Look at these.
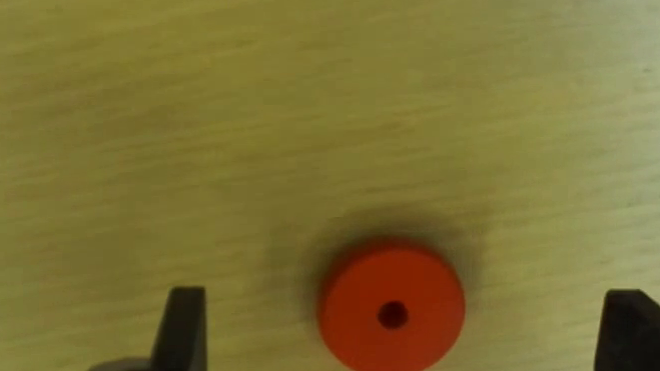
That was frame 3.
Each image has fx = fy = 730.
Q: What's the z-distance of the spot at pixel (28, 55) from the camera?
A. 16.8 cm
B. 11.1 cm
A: A
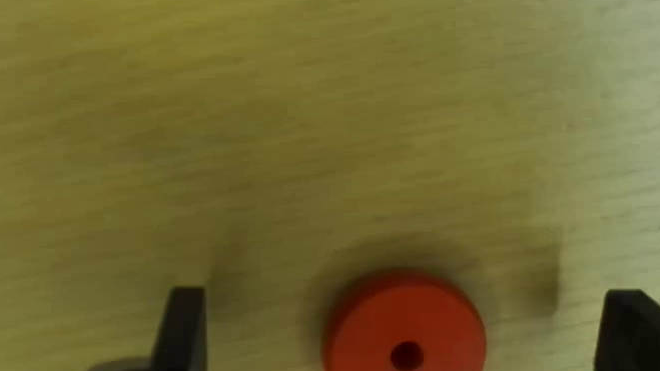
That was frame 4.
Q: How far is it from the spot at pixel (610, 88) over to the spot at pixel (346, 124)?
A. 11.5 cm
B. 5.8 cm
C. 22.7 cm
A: B
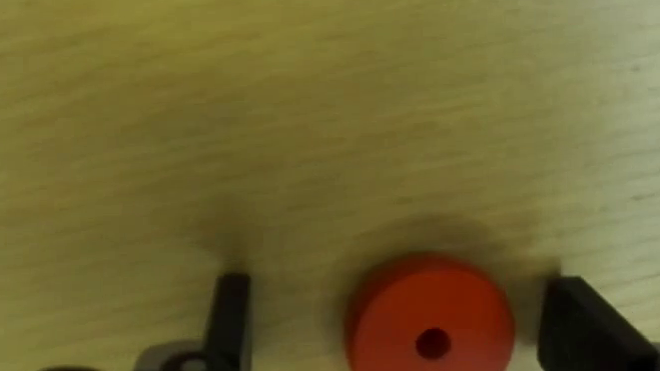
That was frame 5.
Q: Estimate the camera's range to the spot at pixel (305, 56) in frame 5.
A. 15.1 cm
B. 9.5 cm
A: A
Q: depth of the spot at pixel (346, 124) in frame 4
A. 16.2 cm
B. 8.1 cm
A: A
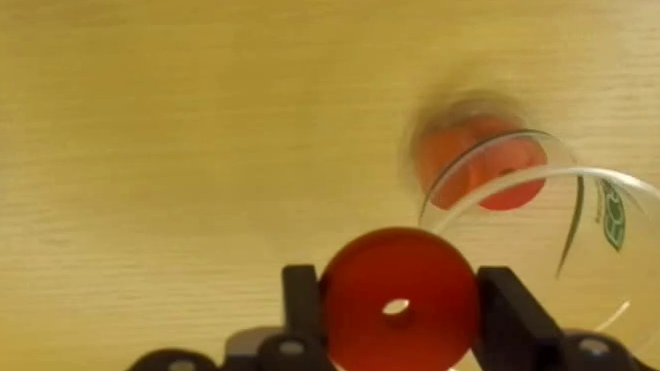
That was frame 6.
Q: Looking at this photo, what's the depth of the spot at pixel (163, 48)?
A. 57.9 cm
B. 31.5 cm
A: B
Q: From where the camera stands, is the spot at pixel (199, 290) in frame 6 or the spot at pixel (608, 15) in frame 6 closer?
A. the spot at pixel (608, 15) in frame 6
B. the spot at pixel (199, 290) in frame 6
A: A
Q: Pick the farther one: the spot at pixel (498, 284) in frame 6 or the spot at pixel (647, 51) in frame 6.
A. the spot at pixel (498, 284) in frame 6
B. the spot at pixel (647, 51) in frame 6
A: B
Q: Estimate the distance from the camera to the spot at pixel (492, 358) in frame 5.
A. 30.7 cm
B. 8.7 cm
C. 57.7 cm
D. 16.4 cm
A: D
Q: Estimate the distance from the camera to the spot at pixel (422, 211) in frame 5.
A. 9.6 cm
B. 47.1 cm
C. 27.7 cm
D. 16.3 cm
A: D
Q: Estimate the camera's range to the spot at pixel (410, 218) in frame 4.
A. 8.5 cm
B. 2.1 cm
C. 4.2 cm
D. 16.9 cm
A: D
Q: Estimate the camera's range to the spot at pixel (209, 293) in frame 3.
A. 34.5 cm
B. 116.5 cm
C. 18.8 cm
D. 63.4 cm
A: C
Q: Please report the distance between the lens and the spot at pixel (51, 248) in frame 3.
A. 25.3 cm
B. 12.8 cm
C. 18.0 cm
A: C
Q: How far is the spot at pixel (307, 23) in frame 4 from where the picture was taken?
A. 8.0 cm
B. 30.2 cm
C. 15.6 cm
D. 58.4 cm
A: C
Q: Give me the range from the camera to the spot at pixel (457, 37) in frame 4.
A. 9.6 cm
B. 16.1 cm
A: B
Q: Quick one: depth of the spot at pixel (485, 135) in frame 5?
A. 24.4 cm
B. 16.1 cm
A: B
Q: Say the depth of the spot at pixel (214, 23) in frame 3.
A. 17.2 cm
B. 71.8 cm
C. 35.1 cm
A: A
